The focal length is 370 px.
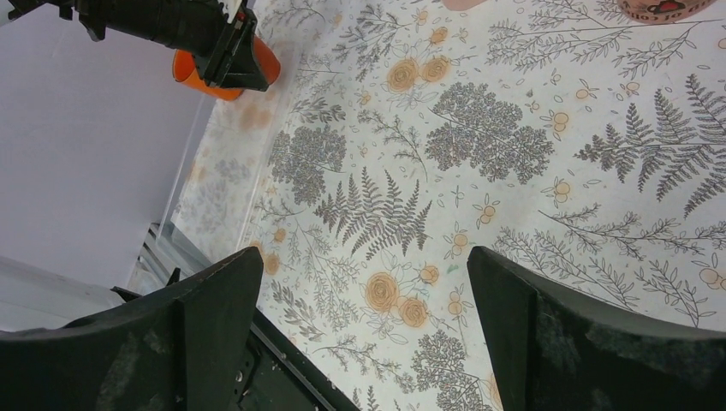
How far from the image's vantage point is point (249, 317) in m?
0.136

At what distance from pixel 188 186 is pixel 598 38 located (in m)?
0.625

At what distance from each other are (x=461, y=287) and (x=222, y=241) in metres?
0.382

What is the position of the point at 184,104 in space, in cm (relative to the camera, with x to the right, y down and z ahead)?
(-33.0, -19.2, 66.7)

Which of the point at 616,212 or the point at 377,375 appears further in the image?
the point at 377,375

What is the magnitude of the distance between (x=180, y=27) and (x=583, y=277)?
1.448 ft

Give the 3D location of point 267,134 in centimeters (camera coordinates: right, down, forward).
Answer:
(-14.5, -11.0, 54.2)

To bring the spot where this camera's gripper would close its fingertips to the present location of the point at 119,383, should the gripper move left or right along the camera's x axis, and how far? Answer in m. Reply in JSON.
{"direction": "left", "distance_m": 0.043}

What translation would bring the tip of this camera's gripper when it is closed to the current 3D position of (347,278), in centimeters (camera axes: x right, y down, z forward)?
(-2.0, 5.7, 25.8)

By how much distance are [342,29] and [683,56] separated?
36.7cm

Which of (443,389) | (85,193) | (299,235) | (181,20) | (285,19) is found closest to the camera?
(443,389)

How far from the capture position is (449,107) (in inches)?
14.62

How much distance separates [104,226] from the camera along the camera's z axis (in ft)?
2.146

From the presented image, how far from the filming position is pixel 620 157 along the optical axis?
0.276 metres

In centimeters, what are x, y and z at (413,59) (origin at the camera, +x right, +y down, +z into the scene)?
(5.2, -16.6, 40.8)

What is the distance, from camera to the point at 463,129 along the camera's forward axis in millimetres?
357

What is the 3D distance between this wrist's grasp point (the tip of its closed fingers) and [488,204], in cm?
21.2

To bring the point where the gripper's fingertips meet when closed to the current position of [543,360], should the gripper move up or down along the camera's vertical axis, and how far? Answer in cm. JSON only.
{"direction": "down", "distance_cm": 1.8}

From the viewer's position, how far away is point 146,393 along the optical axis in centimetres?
7.3

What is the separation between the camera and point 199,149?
65.7 centimetres

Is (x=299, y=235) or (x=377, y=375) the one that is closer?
(x=377, y=375)

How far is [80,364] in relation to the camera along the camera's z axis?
5.7 cm

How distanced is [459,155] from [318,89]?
234 mm

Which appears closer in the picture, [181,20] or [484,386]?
[484,386]

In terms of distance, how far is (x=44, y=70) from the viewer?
0.521 metres

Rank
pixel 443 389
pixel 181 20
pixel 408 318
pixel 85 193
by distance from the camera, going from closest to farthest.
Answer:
pixel 443 389, pixel 408 318, pixel 181 20, pixel 85 193

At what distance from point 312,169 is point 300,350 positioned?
0.219 meters
